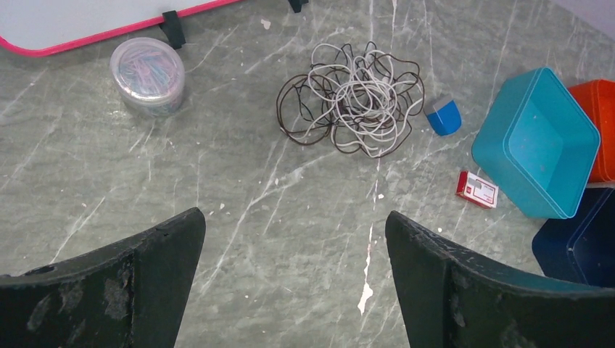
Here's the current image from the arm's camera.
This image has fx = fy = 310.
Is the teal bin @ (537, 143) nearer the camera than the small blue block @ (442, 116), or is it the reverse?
The small blue block.
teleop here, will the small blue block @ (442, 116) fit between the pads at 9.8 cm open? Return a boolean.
True
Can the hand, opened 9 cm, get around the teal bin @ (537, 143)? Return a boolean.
False
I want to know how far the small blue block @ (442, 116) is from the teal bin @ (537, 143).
About 24.4 cm.
